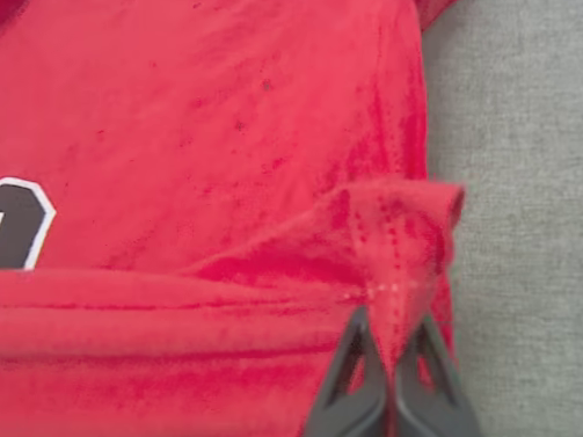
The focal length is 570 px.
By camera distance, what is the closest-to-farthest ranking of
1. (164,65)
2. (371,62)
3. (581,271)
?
(581,271) < (371,62) < (164,65)

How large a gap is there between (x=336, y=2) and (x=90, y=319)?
150 mm

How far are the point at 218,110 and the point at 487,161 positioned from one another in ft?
0.322

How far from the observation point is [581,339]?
143 mm

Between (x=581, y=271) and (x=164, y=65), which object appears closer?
(x=581, y=271)

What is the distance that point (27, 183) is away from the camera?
0.224m

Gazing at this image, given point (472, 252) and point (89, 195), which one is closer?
point (472, 252)

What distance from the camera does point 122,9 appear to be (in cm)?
27.0

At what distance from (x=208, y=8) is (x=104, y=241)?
0.109 meters

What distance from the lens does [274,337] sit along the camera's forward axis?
14.5 centimetres

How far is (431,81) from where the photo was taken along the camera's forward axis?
20.1 centimetres

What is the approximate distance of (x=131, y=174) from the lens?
0.213 metres

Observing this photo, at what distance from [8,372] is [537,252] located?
0.519 feet

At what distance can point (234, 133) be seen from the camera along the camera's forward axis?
21.0 cm

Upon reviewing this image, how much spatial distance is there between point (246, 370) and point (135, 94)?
0.423ft

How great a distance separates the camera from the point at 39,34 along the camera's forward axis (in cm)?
27.7

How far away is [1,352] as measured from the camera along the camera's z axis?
0.173m

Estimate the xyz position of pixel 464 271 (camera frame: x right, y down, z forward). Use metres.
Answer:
(0.050, 0.015, 0.161)

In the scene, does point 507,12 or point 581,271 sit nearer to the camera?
point 581,271

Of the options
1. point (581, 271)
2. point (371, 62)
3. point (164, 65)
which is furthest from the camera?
point (164, 65)

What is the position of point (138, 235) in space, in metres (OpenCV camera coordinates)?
(-0.049, 0.006, 0.198)

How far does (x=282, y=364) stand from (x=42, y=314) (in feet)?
0.234

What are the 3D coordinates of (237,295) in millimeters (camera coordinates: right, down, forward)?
(-14, 20, 153)
